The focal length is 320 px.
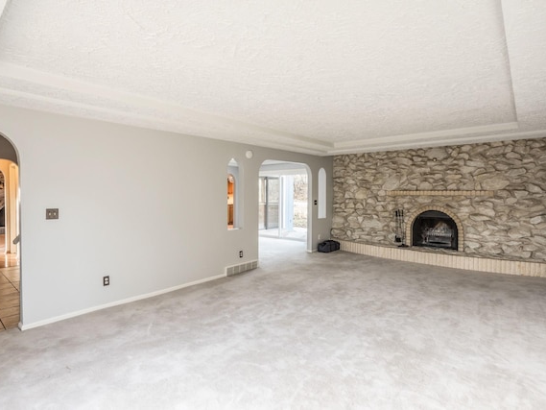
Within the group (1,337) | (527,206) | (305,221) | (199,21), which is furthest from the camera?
(305,221)

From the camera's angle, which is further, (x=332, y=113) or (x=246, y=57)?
(x=332, y=113)

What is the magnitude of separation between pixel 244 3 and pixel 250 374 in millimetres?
2414

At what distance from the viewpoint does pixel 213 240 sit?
495 cm

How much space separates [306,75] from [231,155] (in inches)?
109

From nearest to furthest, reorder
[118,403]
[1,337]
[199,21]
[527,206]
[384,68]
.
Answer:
[199,21] < [118,403] < [384,68] < [1,337] < [527,206]

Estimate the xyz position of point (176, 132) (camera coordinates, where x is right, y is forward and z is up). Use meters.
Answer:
(-1.31, 4.28, 0.99)

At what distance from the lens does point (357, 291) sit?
14.5 ft

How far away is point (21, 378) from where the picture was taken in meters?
2.30

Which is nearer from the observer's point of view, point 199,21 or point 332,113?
point 199,21

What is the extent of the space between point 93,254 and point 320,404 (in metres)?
2.91

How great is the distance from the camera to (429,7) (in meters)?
1.62

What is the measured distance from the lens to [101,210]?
12.0 ft

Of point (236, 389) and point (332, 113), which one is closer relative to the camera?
point (236, 389)

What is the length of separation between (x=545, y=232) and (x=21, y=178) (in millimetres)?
7248

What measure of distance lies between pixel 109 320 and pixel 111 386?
4.21 feet

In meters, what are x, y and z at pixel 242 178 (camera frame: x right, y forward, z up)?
(-0.52, 5.36, 0.45)

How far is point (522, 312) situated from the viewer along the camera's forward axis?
12.1ft

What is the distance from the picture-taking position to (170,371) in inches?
95.8

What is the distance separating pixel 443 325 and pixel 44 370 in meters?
3.64

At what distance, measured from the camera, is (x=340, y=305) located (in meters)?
3.87

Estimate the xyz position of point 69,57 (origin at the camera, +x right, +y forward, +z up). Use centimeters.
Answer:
(-139, 213, 101)

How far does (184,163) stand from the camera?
14.7ft
